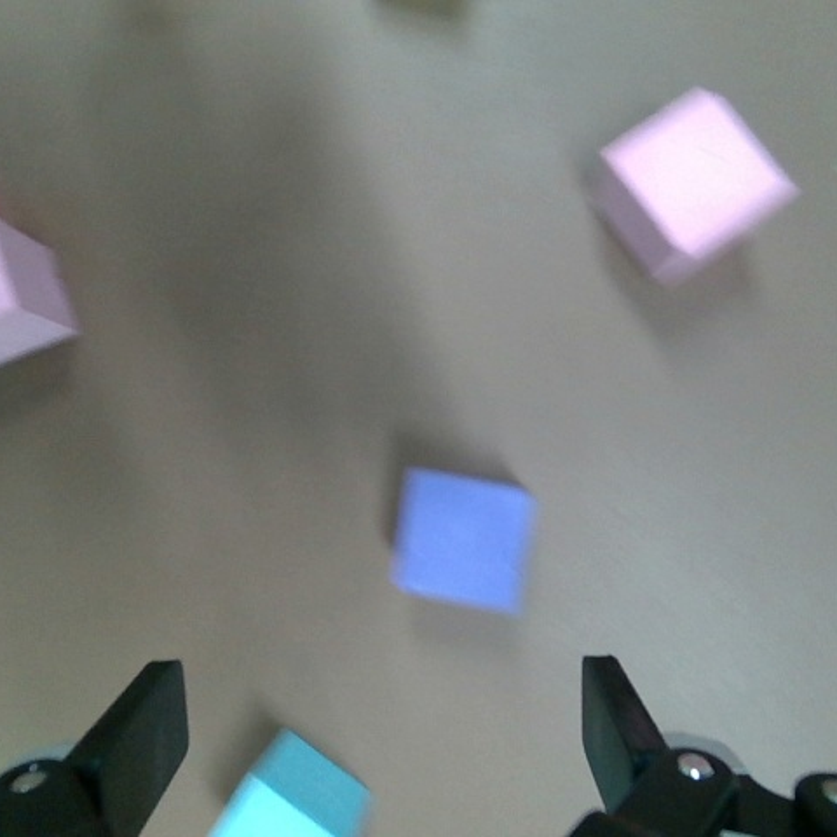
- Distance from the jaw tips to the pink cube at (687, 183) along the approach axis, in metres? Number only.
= 0.179
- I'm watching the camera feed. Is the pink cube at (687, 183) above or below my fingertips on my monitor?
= above
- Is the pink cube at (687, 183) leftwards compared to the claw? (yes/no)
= no
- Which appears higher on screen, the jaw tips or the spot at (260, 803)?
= the jaw tips
